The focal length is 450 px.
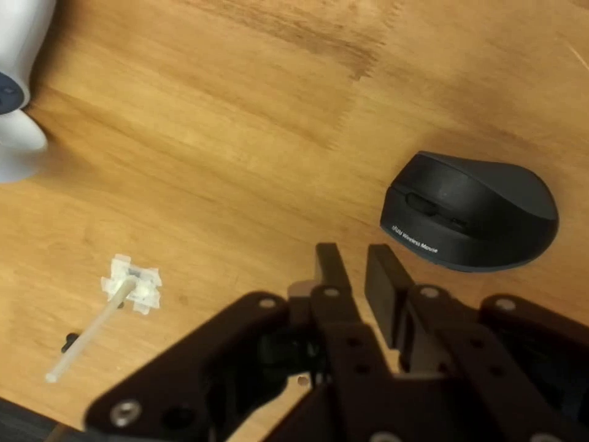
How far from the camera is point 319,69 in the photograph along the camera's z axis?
280mm

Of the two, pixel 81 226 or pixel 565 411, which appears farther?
pixel 81 226

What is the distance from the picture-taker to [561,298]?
316mm

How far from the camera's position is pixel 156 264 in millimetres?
341

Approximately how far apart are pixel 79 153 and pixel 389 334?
0.266m

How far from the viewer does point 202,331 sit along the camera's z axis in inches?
4.20

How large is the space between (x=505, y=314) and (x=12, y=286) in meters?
0.380

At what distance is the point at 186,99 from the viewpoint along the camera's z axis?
295 mm

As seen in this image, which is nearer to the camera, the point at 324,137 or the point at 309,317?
the point at 309,317

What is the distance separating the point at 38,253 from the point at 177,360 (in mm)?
310

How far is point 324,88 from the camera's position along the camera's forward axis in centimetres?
28.4

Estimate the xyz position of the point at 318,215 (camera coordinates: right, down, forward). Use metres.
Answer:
(0.016, -0.004, 0.314)

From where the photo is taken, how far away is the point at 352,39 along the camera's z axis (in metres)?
0.273

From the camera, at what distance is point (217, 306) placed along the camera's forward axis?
34.9 cm

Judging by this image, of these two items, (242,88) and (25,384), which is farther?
(25,384)

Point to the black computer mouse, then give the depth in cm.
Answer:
(478,215), 26.1 cm

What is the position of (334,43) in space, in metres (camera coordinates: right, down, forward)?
(0.024, -0.108, 0.275)

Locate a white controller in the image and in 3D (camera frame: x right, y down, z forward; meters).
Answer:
(5, 61), at (-0.174, -0.096, 0.263)

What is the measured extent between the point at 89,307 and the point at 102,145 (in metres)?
0.138
